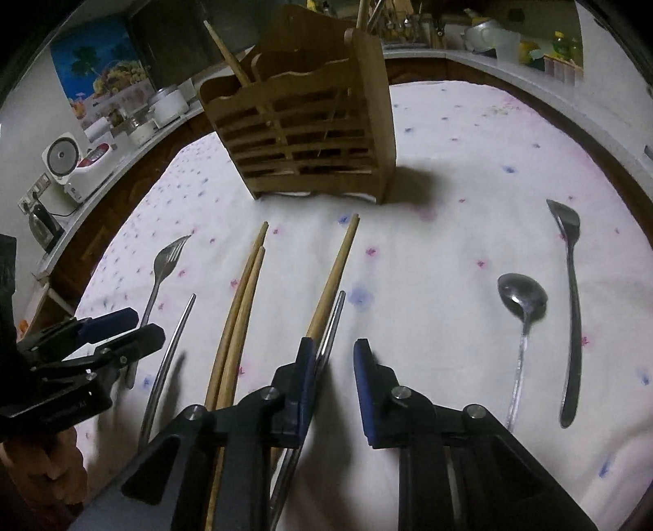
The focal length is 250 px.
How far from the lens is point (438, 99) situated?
0.320 meters

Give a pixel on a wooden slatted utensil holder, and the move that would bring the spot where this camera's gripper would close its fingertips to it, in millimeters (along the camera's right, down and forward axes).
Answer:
(309, 130), offset (-17, -146, 31)

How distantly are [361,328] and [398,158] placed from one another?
0.596 feet

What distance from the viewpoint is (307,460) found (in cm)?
9.9

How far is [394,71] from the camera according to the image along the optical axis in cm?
81.8

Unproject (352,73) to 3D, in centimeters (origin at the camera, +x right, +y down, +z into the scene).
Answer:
(1.3, -12.4, 11.3)

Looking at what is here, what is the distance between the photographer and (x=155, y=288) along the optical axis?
0.206m

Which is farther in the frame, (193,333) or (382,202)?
(382,202)

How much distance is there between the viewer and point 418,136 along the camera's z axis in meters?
0.249

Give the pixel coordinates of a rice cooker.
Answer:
(69, 163)

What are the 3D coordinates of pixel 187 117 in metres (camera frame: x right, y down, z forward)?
(-0.841, -0.954, 1.056)

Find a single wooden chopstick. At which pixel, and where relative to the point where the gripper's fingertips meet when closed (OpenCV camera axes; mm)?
[335, 273], offset (1, -41, 32)

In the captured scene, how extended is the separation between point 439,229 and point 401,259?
3.9 centimetres

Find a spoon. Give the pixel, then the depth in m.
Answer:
(522, 306), 0.113 m

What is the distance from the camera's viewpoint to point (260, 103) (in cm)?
14.9

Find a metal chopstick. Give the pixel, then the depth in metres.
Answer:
(171, 351), 0.157 metres

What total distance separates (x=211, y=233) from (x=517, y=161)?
327 mm

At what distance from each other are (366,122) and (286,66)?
0.085 meters

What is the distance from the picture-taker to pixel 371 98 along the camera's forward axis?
0.131 m

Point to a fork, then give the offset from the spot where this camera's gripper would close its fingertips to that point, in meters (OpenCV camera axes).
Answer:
(163, 266), offset (-0.178, -0.052, 0.093)

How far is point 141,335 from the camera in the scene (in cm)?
12.5

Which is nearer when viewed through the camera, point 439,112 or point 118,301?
point 118,301
